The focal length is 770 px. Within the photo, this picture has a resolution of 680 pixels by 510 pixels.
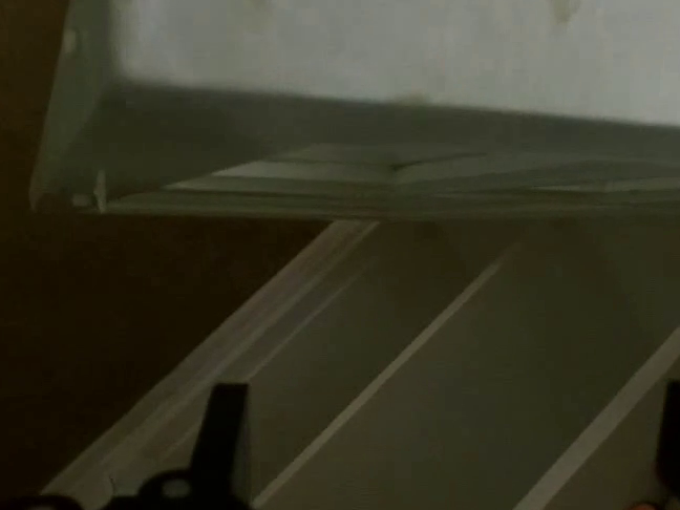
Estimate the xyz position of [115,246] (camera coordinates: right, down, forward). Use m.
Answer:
(-0.298, -0.011, 1.018)

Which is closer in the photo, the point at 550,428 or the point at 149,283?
the point at 550,428

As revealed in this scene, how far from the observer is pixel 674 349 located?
49.3 centimetres

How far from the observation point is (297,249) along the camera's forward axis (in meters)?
1.106

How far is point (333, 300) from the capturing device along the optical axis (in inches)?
37.80

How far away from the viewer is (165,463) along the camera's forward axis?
0.836 metres

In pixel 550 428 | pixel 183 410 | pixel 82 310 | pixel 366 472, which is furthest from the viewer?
pixel 82 310

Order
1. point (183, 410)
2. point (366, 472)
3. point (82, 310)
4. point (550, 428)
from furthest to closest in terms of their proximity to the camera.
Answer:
point (82, 310) → point (183, 410) → point (550, 428) → point (366, 472)

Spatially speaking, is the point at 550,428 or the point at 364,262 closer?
the point at 550,428

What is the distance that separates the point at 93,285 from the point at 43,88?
0.847 ft

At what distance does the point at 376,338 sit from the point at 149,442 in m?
0.307

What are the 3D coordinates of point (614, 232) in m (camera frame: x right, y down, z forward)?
(0.265, -0.021, 0.759)

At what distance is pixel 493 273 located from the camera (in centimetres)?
73.6

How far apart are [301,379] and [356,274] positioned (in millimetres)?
148

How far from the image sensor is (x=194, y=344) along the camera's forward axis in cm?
105.6

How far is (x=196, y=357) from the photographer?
3.384ft

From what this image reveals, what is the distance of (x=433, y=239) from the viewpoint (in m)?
0.997

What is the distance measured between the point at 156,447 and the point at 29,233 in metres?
0.328

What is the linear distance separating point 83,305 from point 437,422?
1.722 feet

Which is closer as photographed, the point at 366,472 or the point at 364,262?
the point at 366,472

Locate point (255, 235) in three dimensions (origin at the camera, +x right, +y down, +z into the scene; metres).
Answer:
(-0.120, -0.026, 1.085)

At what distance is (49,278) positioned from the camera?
0.989 metres

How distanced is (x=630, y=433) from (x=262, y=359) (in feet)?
1.748
